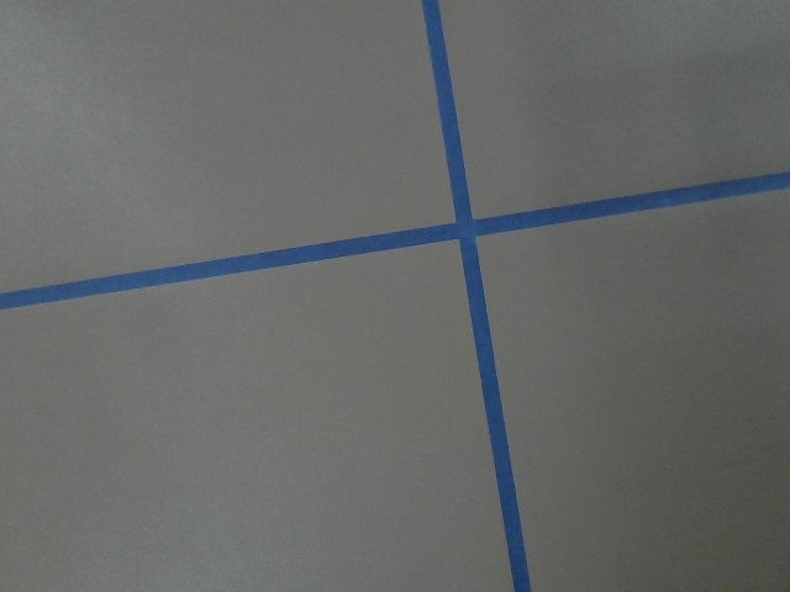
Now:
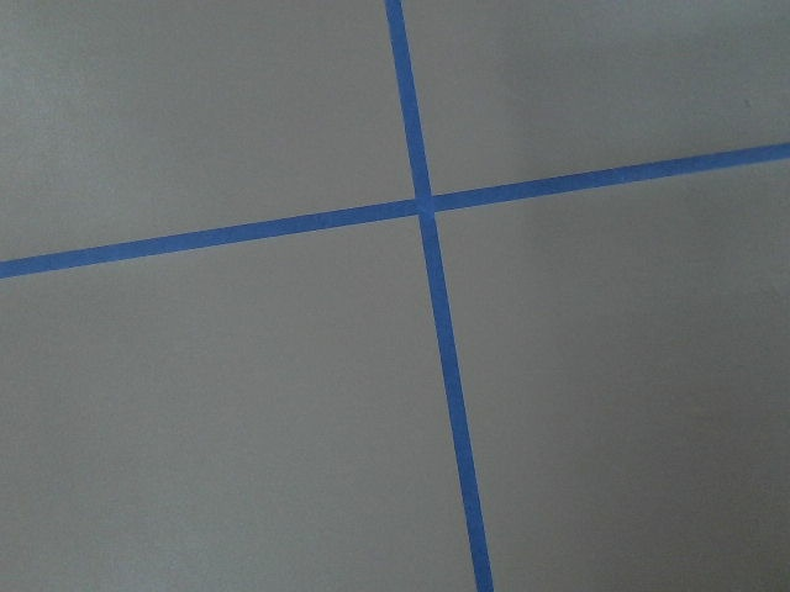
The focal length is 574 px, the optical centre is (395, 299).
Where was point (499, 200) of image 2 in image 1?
[540, 224]
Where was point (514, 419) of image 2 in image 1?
[553, 444]
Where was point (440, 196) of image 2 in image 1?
[480, 220]
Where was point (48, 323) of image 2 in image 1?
[97, 345]
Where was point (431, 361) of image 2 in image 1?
[471, 385]
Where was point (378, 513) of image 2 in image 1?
[418, 534]
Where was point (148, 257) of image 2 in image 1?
[193, 280]
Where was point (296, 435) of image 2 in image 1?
[338, 457]
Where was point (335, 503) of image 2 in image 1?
[375, 524]
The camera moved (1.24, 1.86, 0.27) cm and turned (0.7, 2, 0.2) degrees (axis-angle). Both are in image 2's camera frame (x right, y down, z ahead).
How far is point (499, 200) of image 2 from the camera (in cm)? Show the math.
Same point in image 1: (540, 224)
Lens distortion: small
With the camera's turn undone = (540, 224) rotated by (-0.7, -2, -0.2) degrees = (518, 231)
Disparity in y = 231 − 200 = 31 px
Pixels from centre = 231 − 299 = -68 px
Depth = (focal length × move down − pixels from centre × move ahead) ÷ disparity = (574 × 1.86 − (-68) × 0.27) ÷ 31 = (1067.64 − (-18.36)) ÷ 31 = 1086 ÷ 31 = 35.0 cm
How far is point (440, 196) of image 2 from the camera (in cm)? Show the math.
Same point in image 1: (480, 220)
Lens distortion: small
With the camera's turn undone = (480, 220) rotated by (-0.7, -2, -0.2) degrees = (459, 227)
Disparity in y = 227 − 196 = 31 px
Pixels from centre = 227 − 299 = -72 px
Depth = (focal length × move down − pixels from centre × move ahead) ÷ disparity = (574 × 1.86 − (-72) × 0.27) ÷ 31 = (1067.64 − (-19.44)) ÷ 31 = 1087.08 ÷ 31 = 35.1 cm
